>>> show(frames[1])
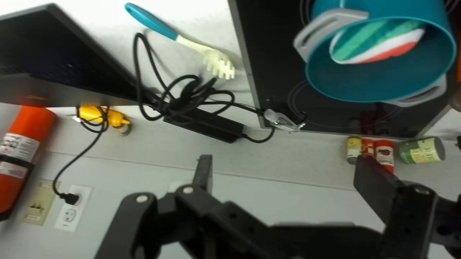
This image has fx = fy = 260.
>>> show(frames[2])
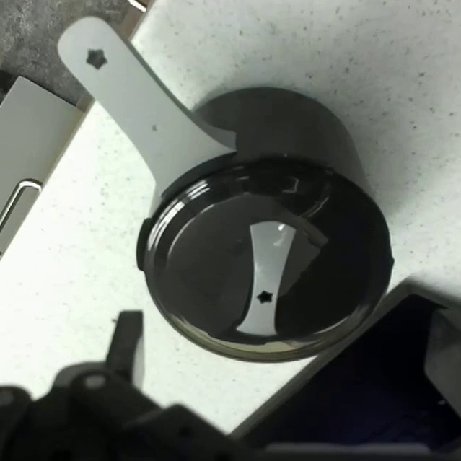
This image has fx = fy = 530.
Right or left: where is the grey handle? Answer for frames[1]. right
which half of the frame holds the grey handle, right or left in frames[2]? left
